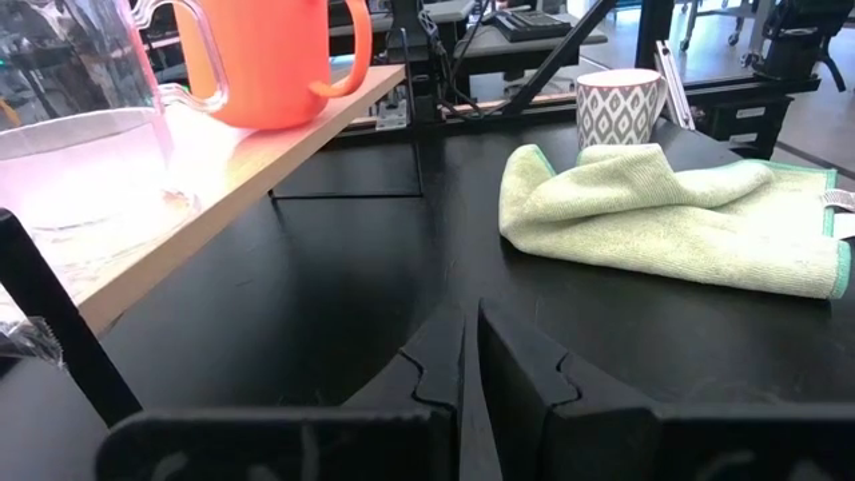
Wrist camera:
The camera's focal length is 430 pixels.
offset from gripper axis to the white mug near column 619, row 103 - right 18 centimeters, up 4 centimeters
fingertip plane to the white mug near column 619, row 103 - 37 centimeters
